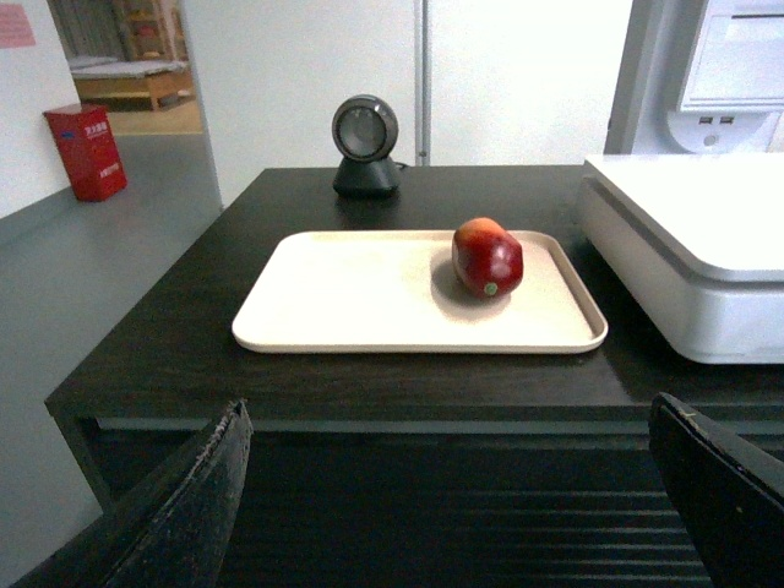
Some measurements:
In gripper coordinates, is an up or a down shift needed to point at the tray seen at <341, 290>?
down
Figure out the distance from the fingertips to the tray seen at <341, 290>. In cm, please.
38 cm
